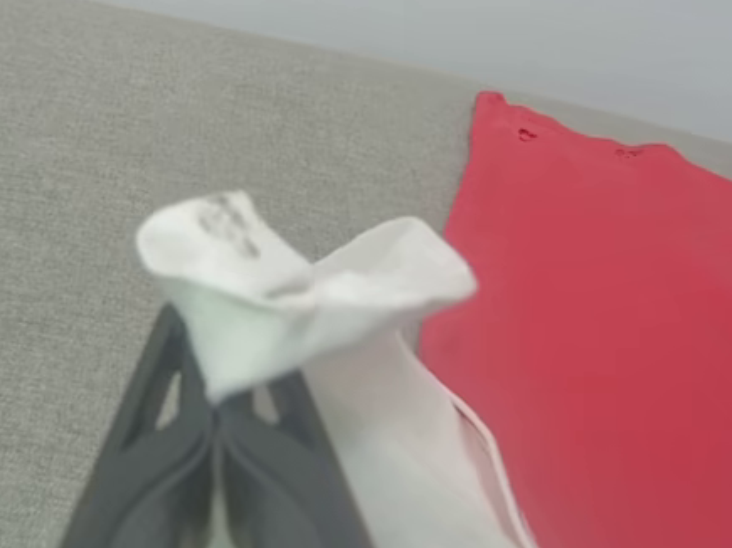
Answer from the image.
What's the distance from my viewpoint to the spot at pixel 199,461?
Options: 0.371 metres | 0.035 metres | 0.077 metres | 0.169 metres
0.077 metres
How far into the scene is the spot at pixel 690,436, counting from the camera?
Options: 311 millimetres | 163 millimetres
311 millimetres
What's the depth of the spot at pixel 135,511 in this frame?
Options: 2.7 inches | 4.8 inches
2.7 inches
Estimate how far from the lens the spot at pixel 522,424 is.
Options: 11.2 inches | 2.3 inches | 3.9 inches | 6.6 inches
11.2 inches
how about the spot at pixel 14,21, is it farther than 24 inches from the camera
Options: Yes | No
No
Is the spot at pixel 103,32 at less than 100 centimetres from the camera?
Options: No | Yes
Yes
